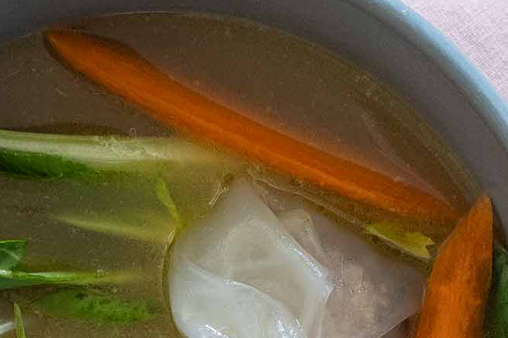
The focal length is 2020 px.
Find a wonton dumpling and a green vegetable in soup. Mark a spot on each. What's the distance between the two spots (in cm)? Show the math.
Wonton dumpling: at (284, 292), depth ≈ 38.7 cm
Green vegetable in soup: at (26, 148), depth ≈ 38.3 cm
Gap across the image ≈ 5.6 cm
Depth gap = 38.7 - 38.3 = 0.4 cm
Distance = √(gap across the image² + depth gap²) = √(5.6² + 0.4²) = 5.6 cm
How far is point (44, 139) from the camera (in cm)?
38.4
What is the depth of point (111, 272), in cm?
38.7
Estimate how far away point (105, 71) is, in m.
0.387
